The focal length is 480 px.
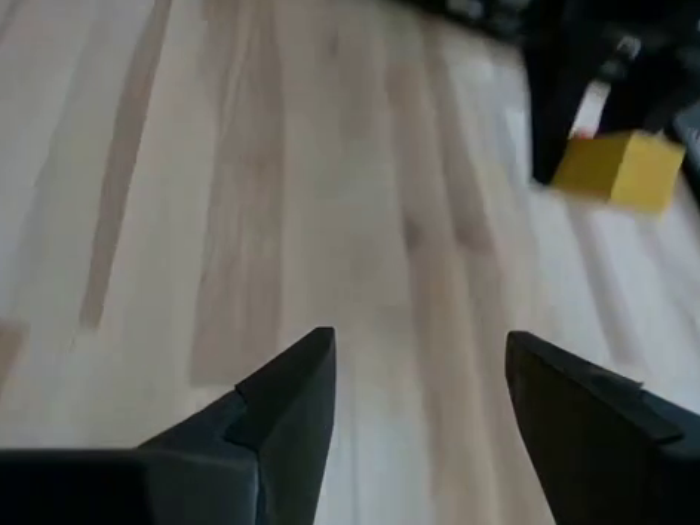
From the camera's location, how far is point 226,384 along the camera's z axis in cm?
25.3

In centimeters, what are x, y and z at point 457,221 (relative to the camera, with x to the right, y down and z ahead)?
(8.5, -3.2, 37.6)

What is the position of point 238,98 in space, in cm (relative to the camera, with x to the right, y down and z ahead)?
(-8.0, -11.7, 35.2)

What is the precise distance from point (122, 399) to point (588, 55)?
0.268 m

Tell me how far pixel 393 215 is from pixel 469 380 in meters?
0.128

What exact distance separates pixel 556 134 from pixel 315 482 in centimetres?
21.6

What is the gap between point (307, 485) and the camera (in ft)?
0.269

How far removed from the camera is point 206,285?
10.83 inches

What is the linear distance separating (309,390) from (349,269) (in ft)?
0.778

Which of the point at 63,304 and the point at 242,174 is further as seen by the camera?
the point at 242,174

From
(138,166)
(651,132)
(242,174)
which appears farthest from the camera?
(242,174)

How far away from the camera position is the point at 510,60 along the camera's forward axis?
0.538 meters

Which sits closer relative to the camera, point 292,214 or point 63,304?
point 63,304

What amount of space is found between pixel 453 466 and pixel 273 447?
24.1cm

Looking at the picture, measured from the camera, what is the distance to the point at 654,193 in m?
0.211

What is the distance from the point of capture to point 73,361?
0.233 metres

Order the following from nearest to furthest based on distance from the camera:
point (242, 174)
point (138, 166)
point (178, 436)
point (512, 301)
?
point (178, 436) < point (138, 166) < point (242, 174) < point (512, 301)

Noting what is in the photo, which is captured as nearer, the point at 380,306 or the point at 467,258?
the point at 380,306

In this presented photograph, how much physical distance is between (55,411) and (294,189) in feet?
0.606

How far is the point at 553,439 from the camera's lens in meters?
0.081

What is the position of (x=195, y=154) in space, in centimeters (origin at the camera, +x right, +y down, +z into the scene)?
(-9.8, -6.9, 31.5)

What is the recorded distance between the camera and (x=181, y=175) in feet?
0.996

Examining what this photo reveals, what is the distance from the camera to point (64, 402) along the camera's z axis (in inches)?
8.80
